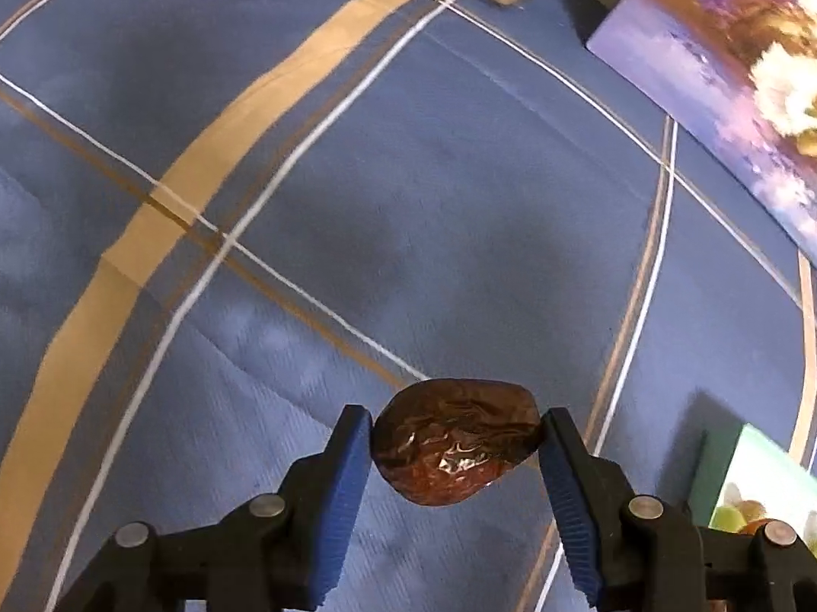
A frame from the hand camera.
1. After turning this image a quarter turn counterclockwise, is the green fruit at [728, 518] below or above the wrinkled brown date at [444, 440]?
above
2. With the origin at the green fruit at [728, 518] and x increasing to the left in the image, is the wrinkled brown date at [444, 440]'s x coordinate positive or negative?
positive
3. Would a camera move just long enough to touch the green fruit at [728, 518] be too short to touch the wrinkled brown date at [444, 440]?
no
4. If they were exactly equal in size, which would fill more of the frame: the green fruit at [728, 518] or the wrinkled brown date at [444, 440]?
the wrinkled brown date
